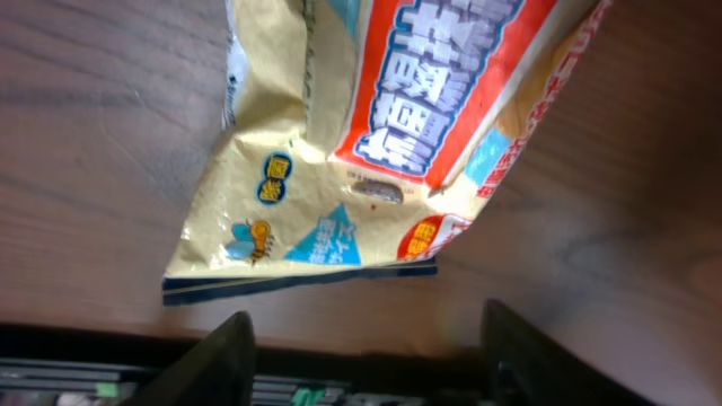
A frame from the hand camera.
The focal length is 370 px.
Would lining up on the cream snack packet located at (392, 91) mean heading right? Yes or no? Yes
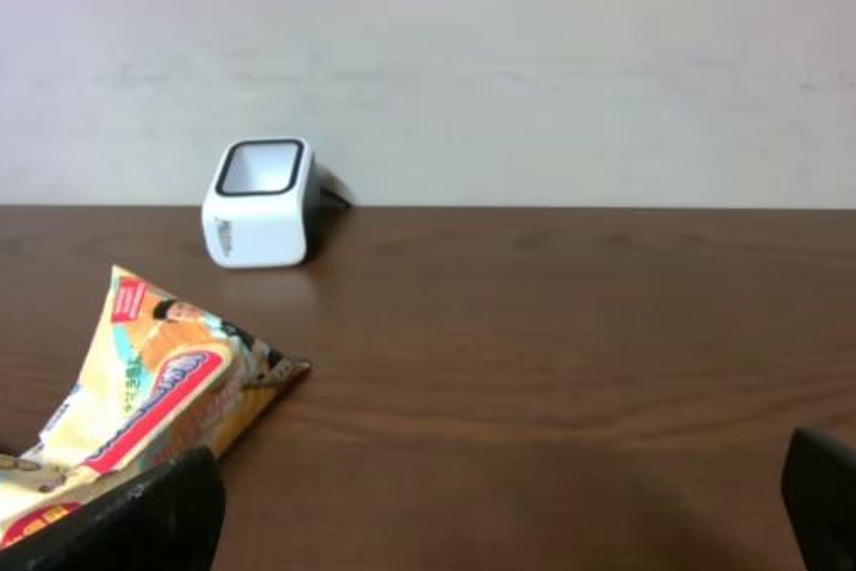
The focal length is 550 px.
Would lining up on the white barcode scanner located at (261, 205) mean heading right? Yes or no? No
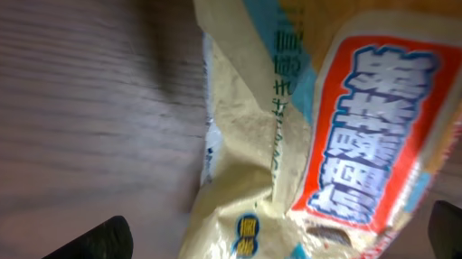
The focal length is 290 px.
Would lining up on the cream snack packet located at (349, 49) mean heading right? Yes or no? Yes
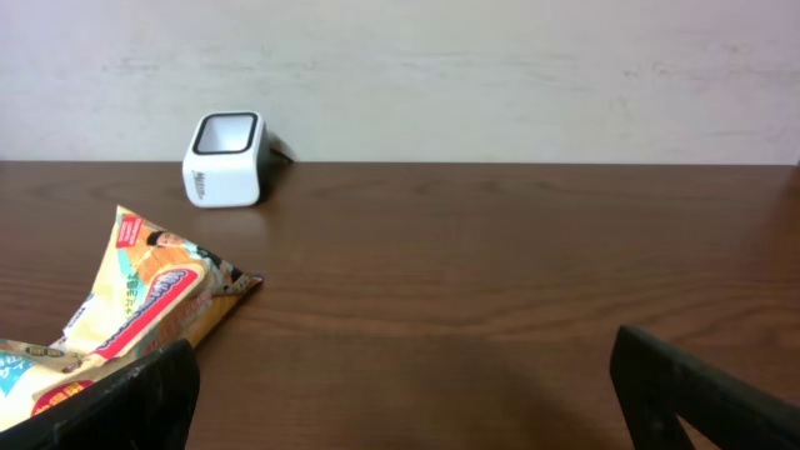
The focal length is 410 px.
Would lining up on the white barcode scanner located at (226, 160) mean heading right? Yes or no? No
